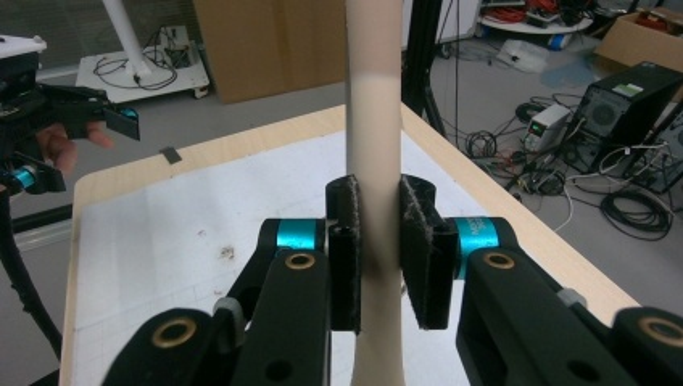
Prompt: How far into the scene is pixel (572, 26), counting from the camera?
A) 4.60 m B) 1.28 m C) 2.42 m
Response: C) 2.42 m

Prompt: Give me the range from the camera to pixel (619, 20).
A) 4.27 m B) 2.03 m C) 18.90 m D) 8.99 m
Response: B) 2.03 m

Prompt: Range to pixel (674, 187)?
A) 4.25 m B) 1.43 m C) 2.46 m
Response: B) 1.43 m

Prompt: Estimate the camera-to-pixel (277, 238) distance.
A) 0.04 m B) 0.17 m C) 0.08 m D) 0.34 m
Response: C) 0.08 m

